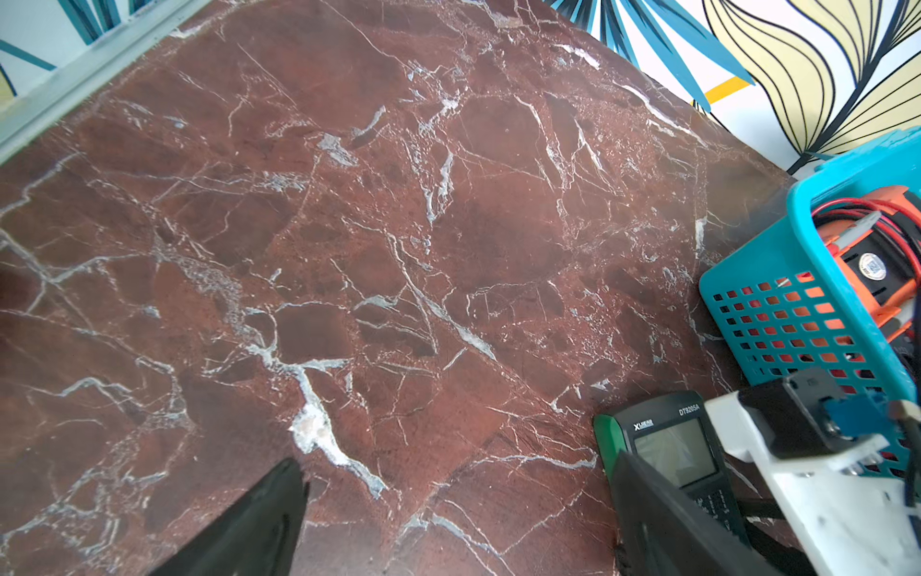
Query: If one arm comes in from the left edge of the photo and another from the right, which arm is nearer to the green multimeter @ column 667, row 444, left or right?
Result: Right
Query: If the green multimeter @ column 667, row 444 is the target, which direction of camera turn would correct the aim, left or right?
Result: Right
Query: If the camera rolled a half turn around its lens axis, which side of the image would the teal basket @ column 777, row 259 be on, left or right?
Result: Left
